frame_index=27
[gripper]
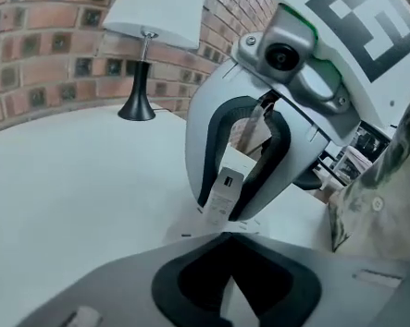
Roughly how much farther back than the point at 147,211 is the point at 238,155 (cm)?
16 cm
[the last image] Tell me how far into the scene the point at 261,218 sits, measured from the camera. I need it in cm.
17 cm
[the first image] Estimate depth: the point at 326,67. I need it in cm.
7 cm
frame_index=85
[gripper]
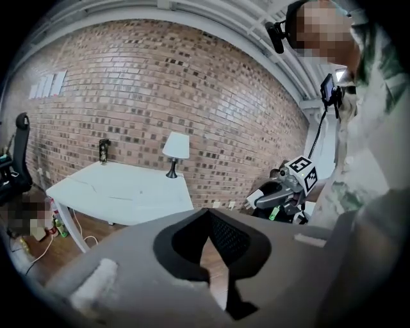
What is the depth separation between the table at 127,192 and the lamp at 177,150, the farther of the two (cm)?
24 cm
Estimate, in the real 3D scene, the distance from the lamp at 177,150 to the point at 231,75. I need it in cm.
98 cm
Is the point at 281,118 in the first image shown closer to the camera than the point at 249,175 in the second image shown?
Yes
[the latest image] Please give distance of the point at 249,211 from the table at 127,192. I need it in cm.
174 cm
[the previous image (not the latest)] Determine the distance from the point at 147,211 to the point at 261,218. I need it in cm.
14 cm
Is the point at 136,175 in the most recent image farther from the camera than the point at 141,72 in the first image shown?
Yes
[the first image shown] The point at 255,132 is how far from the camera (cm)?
165 cm
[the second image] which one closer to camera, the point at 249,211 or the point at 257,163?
The point at 257,163
